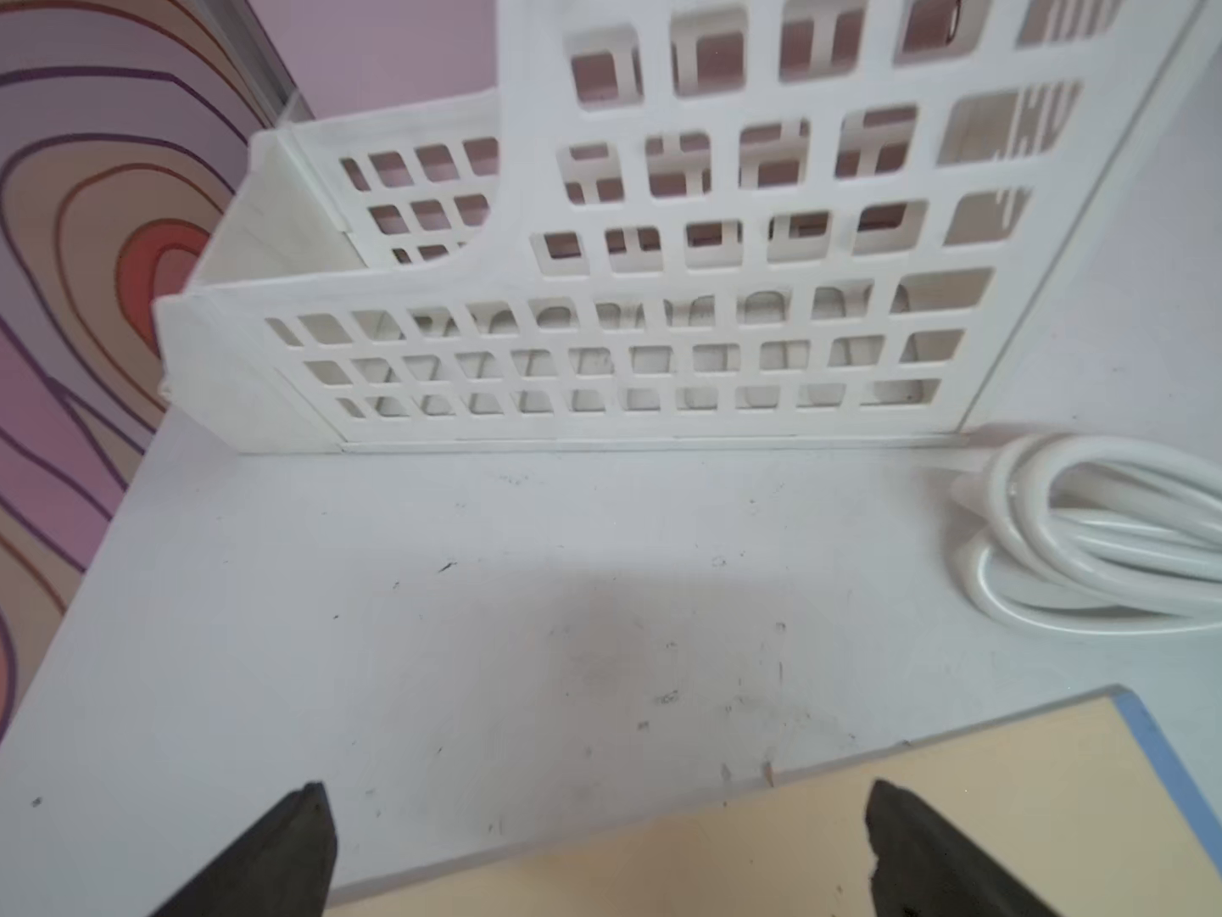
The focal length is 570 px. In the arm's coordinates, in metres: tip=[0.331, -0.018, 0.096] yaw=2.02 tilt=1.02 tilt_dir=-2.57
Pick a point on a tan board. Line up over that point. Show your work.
Tan board: at (744, 881)
Spot straight below the gripper: (650, 839)
Gap right in the image ≈ 0.026 m
Gap up in the image ≈ -0.009 m
Image right, in the arm's axes = (cos(yaw), sin(yaw)) = (cos(2.02), sin(2.02)) = (-0.434, 0.901)
Image up, in the arm's axes = (-sin(yaw), cos(yaw)) = (-0.901, -0.434)
Move = gap right · image right + gap up · image up = 0.026 · (-0.434, 0.901) + (-0.009) · (-0.901, -0.434) = (-0.003, 0.027) m
Target = tip + move = (0.331, -0.018) + (-0.003, 0.027) = (0.328, 0.009) m
Length of the move = √((-0.003)² + 0.027²) = 0.027 m
Lined up to begin with (within 0.02 m)? 0.027 ≥ 0.02, so no
